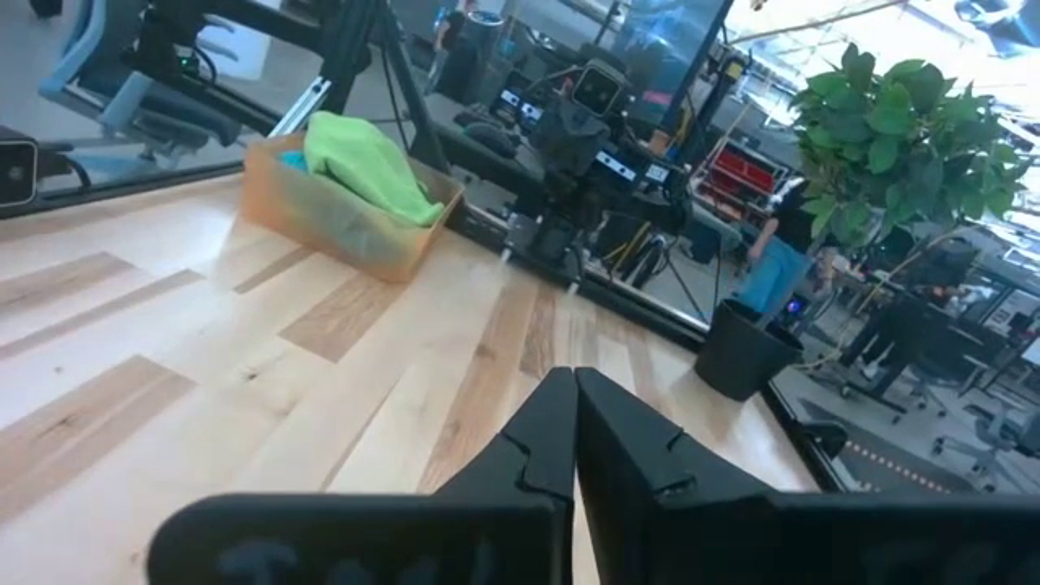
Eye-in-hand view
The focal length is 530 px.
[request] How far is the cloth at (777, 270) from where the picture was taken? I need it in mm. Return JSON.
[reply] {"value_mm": 665}
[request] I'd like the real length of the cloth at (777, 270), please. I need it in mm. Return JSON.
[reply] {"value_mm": 97}
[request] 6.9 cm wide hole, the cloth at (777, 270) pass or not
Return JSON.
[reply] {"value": true}
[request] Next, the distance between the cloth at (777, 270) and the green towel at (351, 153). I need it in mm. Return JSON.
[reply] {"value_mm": 526}
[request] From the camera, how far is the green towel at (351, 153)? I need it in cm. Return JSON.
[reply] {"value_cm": 53.8}
